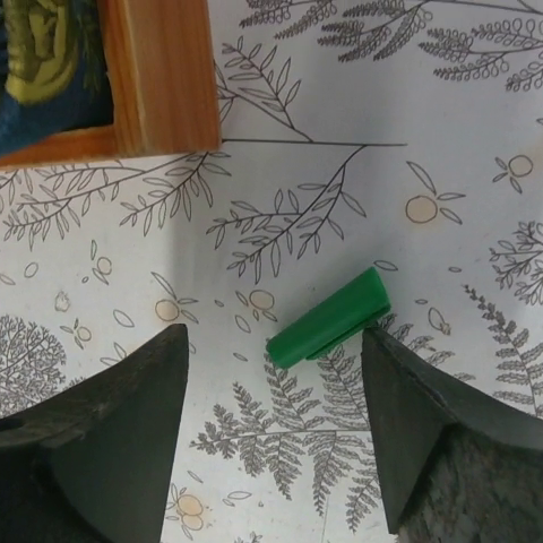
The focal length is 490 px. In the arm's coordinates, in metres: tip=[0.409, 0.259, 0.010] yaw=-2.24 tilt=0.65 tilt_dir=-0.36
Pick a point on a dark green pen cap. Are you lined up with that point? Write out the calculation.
Dark green pen cap: pixel (351, 310)
Where the gripper would land if lowered straight down: (278, 327)
Error right in the picture: about 0.022 m
Error up in the picture: about 0.009 m
Picture right, in the arm's axes = (cos(yaw), sin(yaw)) = (cos(-2.24), sin(-2.24)) = (-0.620, -0.784)
Picture up, in the arm's axes = (-sin(yaw), cos(yaw)) = (0.784, -0.620)
Move = error right * picture right + error up * picture up = 0.022 * (-0.620, -0.784) + 0.009 * (0.784, -0.620) = (-0.007, -0.023) m
Goal = tip + move = (0.409, 0.259) + (-0.007, -0.023) = (0.402, 0.236) m
Distance to move = sqrt((-0.007)^2 + (-0.023)^2) = 0.024 m
Lined up (within 0.02 m)? 0.024 >= 0.02, so no
